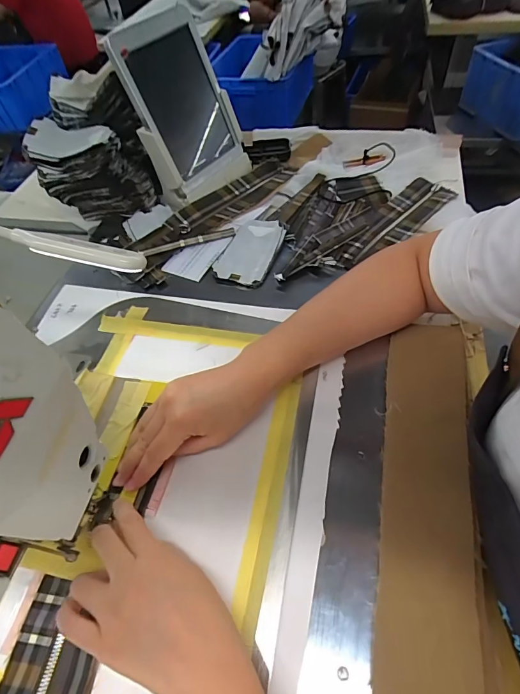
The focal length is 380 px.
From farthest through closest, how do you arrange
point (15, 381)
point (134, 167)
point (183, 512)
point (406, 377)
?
point (134, 167), point (406, 377), point (183, 512), point (15, 381)

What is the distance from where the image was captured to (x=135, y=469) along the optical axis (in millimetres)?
348

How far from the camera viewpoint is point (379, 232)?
0.54 metres

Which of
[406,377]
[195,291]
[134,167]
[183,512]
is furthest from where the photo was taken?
[134,167]

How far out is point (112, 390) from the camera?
41.9cm

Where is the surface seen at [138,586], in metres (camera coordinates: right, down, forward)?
(-0.086, 0.170, 0.270)

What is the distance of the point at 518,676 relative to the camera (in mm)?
280

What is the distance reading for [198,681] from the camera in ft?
0.77

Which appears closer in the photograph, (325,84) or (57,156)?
(57,156)

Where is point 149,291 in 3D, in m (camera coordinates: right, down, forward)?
(-0.149, -0.074, 0.511)

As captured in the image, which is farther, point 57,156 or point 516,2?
point 516,2

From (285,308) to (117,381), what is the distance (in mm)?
215

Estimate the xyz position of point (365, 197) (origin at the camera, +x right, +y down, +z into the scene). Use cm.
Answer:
(16.0, -22.8, 57.6)

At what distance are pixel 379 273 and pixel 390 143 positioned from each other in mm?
392

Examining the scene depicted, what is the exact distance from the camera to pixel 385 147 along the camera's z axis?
66.2 centimetres

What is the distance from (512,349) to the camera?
31.8 centimetres

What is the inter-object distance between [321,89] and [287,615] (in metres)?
2.70

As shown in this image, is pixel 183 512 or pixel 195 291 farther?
pixel 195 291

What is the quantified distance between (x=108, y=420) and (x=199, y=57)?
0.50 m

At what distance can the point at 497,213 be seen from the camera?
334 millimetres

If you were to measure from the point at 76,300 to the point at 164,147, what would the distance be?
252 mm

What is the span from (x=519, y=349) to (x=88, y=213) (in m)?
0.62

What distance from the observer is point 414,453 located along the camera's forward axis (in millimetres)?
349
